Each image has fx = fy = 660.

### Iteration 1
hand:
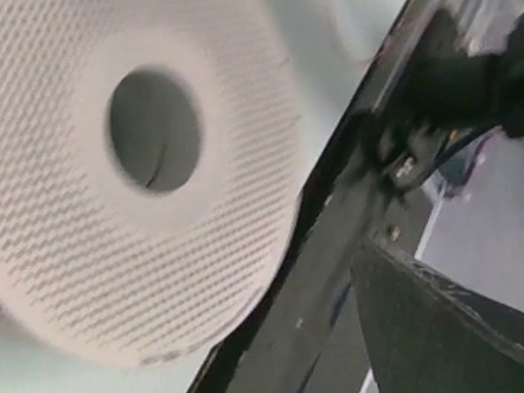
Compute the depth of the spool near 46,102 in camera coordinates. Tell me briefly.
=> 23.5 centimeters.
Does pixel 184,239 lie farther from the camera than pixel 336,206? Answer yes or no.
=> no

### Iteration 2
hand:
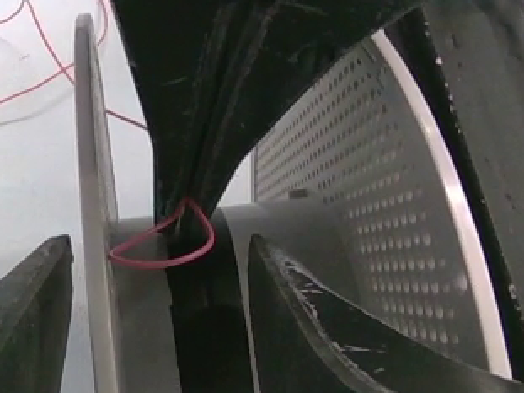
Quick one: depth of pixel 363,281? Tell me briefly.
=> Approximately 16.6 centimeters.
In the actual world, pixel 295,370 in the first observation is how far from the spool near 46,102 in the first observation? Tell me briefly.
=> Straight line: 27.9 centimeters.
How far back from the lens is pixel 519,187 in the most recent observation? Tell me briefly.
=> Estimated at 35.8 centimeters.
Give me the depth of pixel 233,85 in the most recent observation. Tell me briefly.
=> Somewhere near 12.6 centimeters.
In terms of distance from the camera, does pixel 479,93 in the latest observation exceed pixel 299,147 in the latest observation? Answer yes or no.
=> yes
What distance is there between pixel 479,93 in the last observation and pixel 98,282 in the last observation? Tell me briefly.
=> 32.2 centimeters
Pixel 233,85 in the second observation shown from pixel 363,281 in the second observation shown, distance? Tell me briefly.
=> 6.5 centimeters
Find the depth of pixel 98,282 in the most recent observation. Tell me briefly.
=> Close to 10.3 centimeters.
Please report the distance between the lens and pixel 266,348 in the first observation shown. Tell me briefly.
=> I'd say 42.8 centimeters.
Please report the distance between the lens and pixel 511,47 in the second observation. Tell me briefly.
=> It's 39.8 centimeters away.
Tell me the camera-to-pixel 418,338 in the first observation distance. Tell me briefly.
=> About 11.8 centimeters.
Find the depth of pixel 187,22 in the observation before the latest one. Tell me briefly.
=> Approximately 29.4 centimeters.
